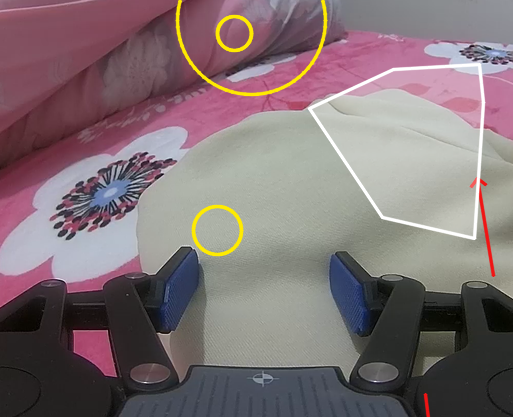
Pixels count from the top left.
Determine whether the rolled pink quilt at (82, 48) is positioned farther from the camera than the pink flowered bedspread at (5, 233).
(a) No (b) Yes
b
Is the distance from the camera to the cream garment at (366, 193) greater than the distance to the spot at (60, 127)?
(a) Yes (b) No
b
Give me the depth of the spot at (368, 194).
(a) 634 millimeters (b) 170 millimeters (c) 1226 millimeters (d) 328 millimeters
b
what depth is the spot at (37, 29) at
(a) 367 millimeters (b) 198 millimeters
a
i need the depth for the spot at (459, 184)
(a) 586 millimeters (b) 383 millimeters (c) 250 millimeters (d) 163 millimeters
d
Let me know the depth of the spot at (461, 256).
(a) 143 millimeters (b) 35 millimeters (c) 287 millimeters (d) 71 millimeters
a
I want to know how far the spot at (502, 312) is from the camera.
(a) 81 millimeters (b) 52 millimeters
a
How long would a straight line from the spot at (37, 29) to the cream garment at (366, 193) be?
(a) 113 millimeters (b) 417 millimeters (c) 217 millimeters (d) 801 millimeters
b
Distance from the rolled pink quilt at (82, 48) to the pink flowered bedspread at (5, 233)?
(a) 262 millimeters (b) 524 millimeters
a
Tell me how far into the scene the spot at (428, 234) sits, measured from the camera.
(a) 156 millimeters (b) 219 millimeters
a
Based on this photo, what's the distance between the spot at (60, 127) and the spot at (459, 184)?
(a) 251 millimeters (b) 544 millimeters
b
